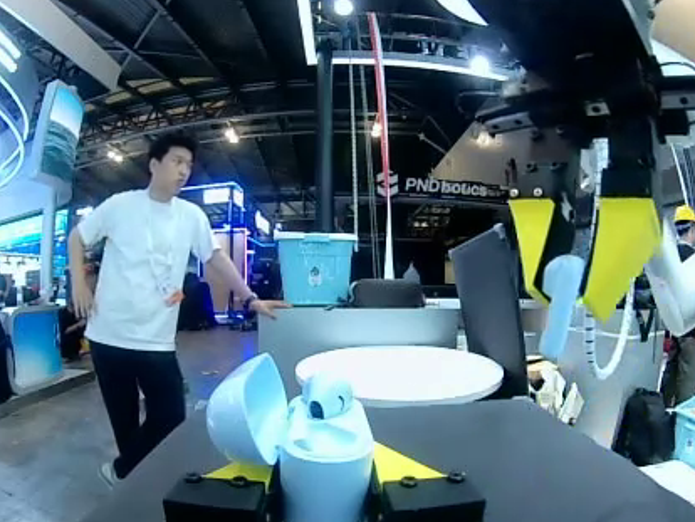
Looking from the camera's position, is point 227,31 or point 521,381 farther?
point 227,31

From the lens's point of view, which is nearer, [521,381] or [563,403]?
[521,381]

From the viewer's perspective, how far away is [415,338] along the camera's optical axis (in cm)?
142.5

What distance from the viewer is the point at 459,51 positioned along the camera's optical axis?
300.4 cm

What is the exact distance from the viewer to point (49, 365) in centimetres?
224.1

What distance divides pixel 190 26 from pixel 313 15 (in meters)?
1.735

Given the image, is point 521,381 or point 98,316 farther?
point 98,316

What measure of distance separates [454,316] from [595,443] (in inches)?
42.90

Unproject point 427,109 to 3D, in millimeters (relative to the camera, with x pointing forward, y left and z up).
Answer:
(4757, -1171, 2228)

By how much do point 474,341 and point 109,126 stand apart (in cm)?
652.4

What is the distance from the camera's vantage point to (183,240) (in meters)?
1.200

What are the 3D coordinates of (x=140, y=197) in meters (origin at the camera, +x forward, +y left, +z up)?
(1.099, 0.730, 0.253)

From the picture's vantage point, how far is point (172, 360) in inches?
46.88

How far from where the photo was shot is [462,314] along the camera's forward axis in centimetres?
146.3

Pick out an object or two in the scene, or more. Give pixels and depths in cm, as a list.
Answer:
- small pale-blue earbud (559, 306): 9.3 cm

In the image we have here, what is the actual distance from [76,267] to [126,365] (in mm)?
406

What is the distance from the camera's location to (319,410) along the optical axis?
0.300 ft

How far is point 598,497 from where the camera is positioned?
257 millimetres
